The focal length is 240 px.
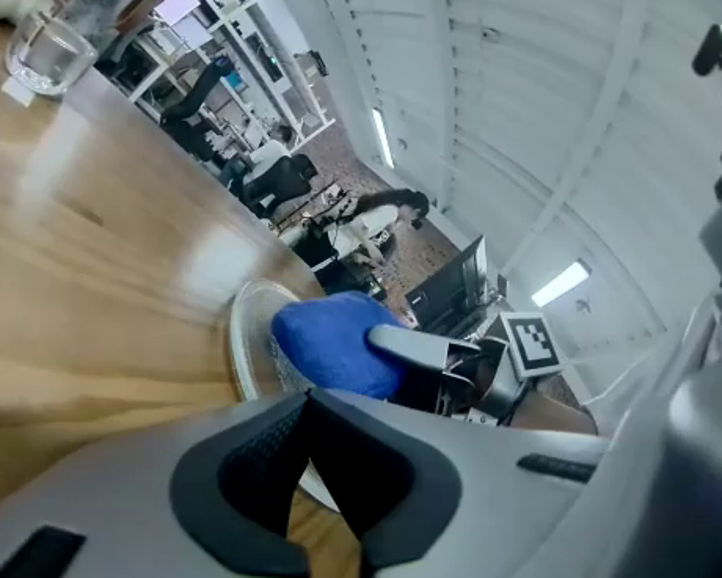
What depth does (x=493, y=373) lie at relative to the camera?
0.19 m

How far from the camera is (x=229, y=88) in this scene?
171.3 centimetres

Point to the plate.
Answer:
(247, 346)

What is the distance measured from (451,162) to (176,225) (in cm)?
352.8

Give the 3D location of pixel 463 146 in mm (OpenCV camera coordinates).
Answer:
(1322, -1694, 2618)

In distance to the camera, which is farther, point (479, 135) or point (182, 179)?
point (479, 135)

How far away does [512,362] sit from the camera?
194mm

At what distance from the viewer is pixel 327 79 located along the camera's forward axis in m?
2.82

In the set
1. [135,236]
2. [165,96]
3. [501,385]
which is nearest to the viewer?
[135,236]

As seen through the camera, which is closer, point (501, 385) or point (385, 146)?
point (501, 385)

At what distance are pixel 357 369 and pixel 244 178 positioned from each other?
2.41 m

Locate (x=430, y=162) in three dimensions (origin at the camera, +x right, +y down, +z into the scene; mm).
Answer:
(1148, -1932, 3453)

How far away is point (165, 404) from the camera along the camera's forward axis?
7.7cm

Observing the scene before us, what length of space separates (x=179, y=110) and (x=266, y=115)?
5.953 ft

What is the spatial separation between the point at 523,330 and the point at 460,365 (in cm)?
7.2

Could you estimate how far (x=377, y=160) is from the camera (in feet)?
14.28

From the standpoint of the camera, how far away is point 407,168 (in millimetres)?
4183

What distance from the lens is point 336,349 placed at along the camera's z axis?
0.20 meters
